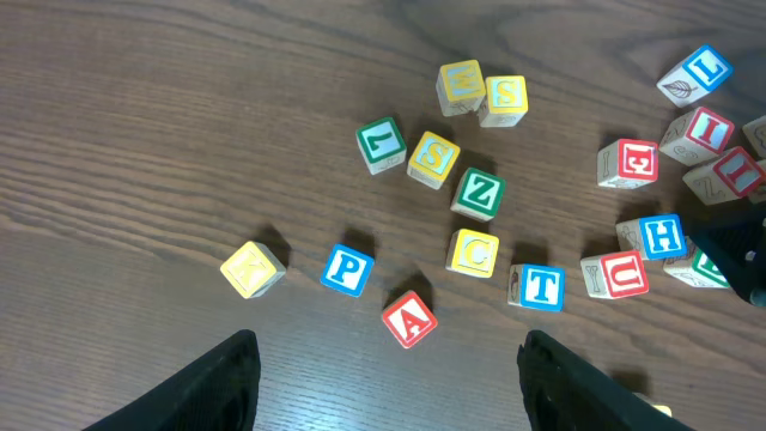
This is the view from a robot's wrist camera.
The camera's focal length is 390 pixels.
Is the yellow cube at (x=435, y=156) more than 0.018 m in width? Write 1 for yes and 0 for no. 1
How far should the jaws open to grab the green cube at (x=476, y=199)? (Unit: meters) 0.031 m
Does the yellow block at (x=461, y=78) surpass 0.05 m in width? Write 1 for yes and 0 for no. 0
